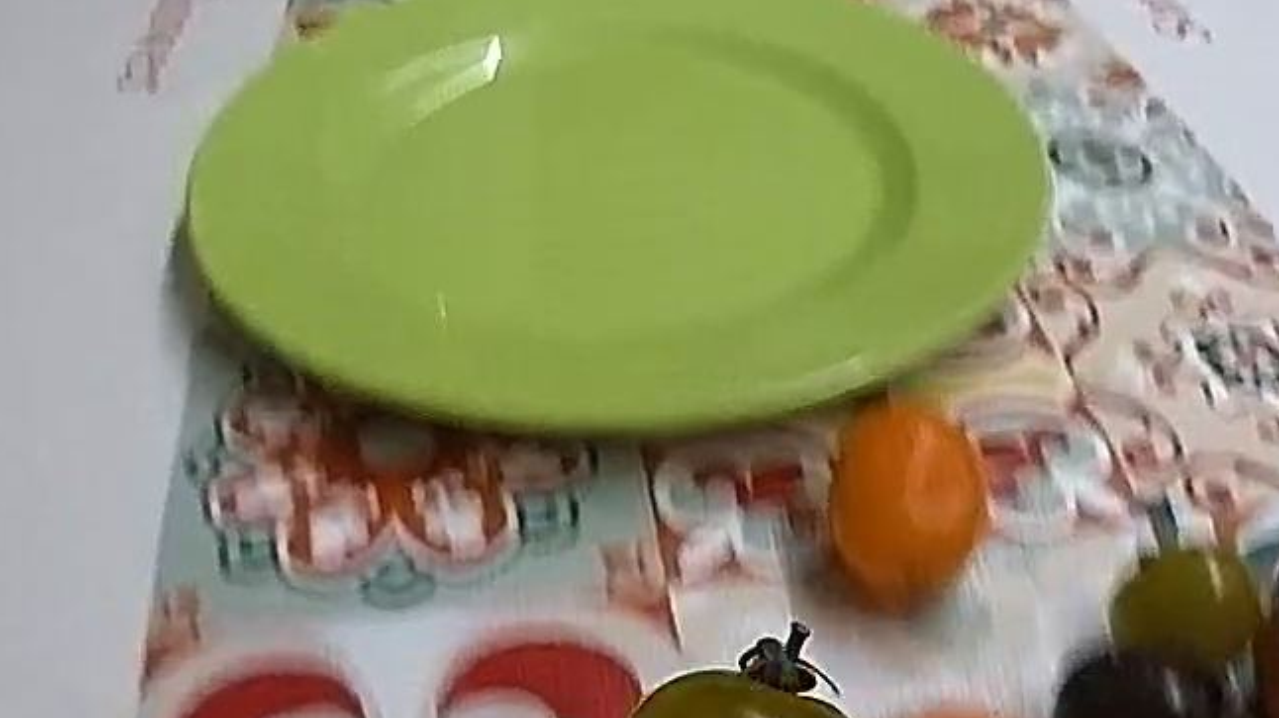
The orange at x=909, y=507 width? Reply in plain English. 29 mm or so.
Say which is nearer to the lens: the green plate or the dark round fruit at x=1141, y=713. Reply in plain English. The dark round fruit is closest.
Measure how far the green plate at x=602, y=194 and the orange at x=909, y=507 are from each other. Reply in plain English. About 139 mm, straight-line.
